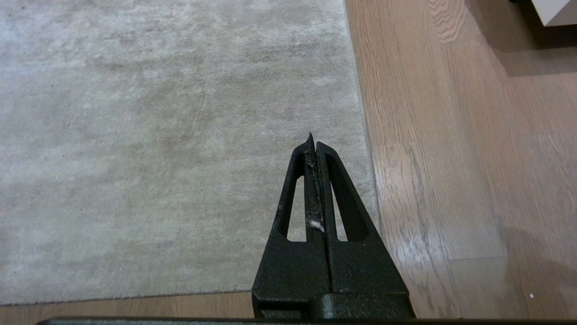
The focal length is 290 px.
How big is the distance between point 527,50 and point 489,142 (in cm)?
35.5

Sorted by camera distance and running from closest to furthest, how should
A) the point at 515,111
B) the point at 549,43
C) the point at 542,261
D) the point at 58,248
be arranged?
the point at 542,261, the point at 58,248, the point at 515,111, the point at 549,43

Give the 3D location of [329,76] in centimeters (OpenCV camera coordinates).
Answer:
(12.1, -27.0, 85.1)

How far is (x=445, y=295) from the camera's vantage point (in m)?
0.645

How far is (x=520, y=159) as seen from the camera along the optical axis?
745 mm

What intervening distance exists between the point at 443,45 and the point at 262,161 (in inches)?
25.93

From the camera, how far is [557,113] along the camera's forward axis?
0.788 m

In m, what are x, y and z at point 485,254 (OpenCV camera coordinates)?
(0.458, 0.198, 0.669)

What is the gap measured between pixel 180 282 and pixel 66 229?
1.092 feet

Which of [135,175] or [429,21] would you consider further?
[429,21]

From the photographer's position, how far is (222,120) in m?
0.814

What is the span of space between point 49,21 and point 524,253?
60.41 inches

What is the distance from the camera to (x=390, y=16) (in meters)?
0.931

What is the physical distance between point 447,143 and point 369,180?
0.242 m

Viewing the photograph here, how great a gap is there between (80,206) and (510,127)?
45.40 inches

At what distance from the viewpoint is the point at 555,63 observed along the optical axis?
33.27 inches

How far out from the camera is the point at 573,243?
67.1cm

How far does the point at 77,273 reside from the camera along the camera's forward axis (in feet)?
2.291

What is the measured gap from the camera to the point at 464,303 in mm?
638

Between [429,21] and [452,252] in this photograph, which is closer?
[452,252]

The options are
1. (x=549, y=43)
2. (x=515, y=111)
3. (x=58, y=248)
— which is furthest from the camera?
(x=549, y=43)

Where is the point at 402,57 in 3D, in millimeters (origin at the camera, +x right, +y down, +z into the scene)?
(344, -334, 871)
